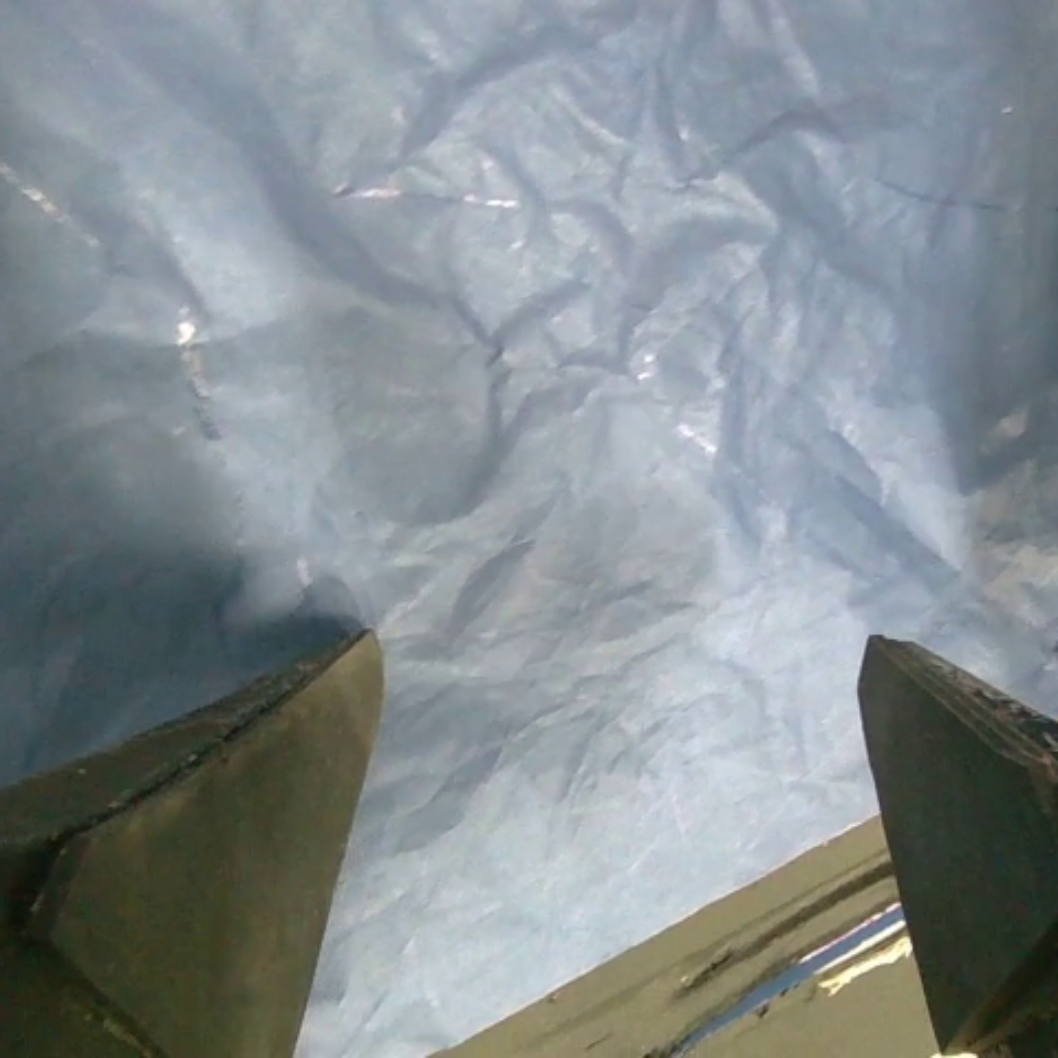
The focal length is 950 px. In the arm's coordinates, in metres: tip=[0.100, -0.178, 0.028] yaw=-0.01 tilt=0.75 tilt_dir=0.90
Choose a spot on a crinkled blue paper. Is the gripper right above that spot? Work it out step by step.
Crinkled blue paper: at (616, 441)
Where the gripper would land: (571, 625)
Error right in the image: about 0.009 m
Error up in the image: about 0.031 m
Image right, in the arm's axes = (cos(yaw), sin(yaw)) = (cos(-0.01), sin(-0.01)) = (1.000, -0.010)
Image up, in the arm's axes = (-sin(yaw), cos(yaw)) = (0.010, 1.000)
Move = error right * image right + error up * image up = 0.009 * (1.000, -0.010) + 0.031 * (0.010, 1.000) = (0.009, 0.031) m
Target = tip + move = (0.100, -0.178) + (0.009, 0.031) = (0.109, -0.147) m
Distance to move = sqrt(0.009^2 + 0.031^2) = 0.032 m
Lined up (within 0.02 m)? 0.032 >= 0.02, so no
